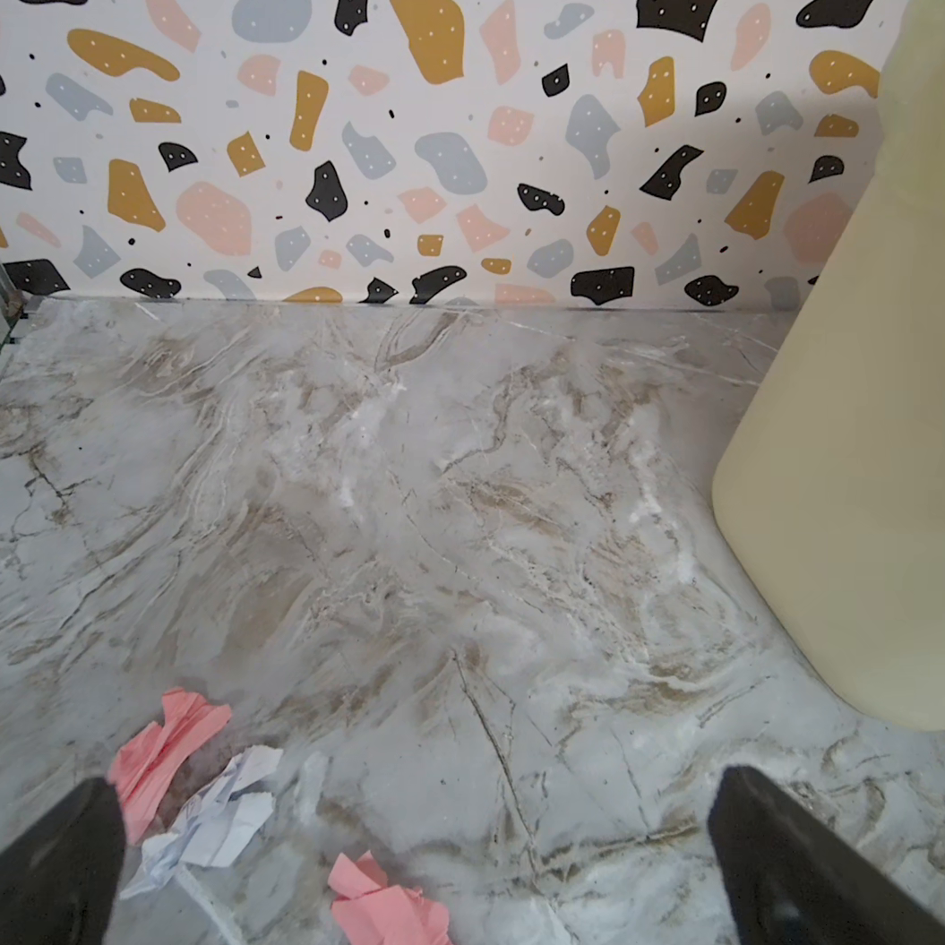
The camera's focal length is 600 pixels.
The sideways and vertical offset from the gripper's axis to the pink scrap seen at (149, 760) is 124 millimeters to the left and 154 millimeters down.
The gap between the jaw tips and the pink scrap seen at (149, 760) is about 240 millimeters.
